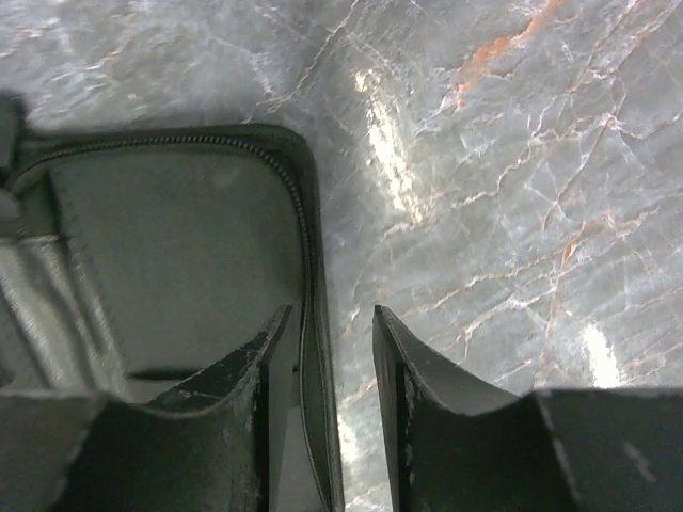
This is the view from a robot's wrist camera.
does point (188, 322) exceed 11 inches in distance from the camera no
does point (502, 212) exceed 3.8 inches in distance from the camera yes
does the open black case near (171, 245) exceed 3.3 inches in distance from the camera yes
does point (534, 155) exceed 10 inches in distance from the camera no
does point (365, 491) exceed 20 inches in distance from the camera no
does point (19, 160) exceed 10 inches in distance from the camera no
